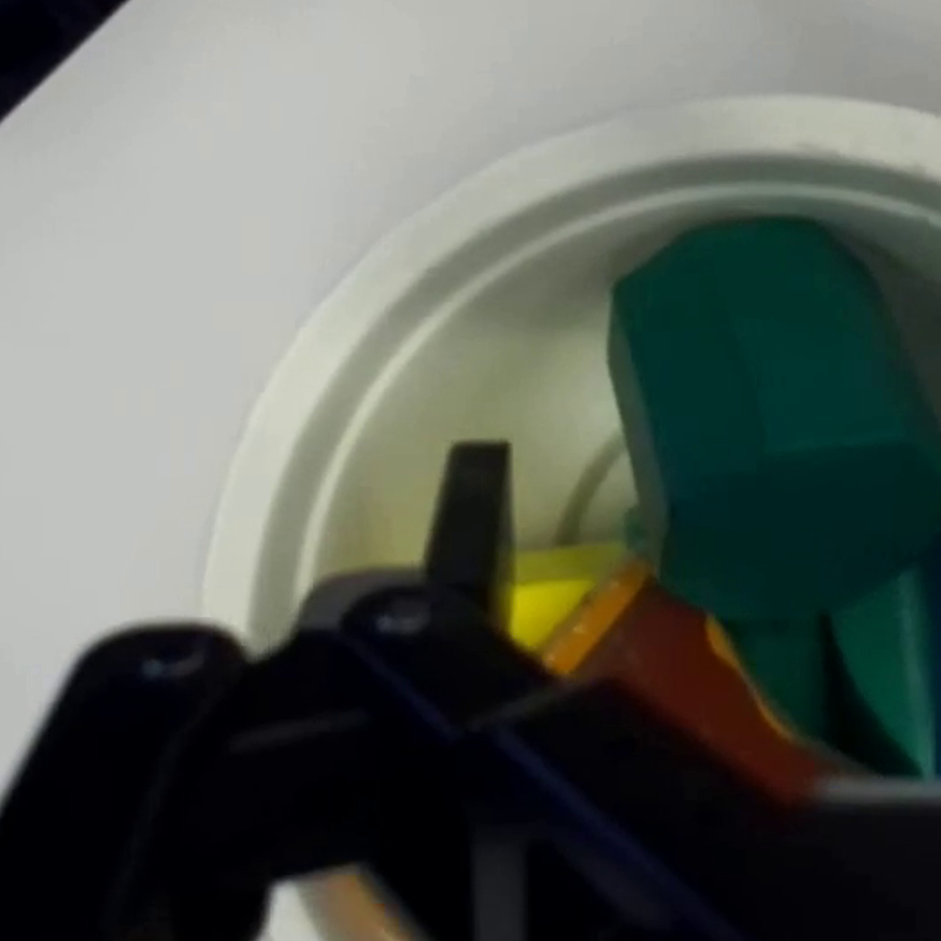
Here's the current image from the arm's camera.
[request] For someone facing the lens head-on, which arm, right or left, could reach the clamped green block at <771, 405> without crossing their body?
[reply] left
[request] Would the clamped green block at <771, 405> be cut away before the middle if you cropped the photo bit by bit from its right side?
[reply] yes
